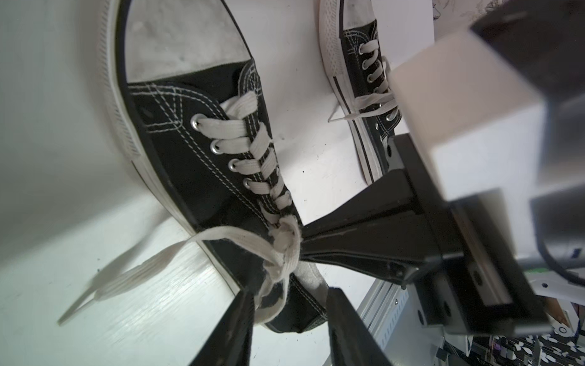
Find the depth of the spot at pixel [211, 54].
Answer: Roughly 11.4 centimeters.
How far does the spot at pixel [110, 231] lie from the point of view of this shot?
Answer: Roughly 12.5 centimeters.
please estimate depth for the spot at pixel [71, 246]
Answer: Roughly 11.5 centimeters.
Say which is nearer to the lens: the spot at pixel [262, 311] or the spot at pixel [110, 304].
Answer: The spot at pixel [110, 304].
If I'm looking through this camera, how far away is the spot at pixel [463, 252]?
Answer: Roughly 10.9 centimeters.
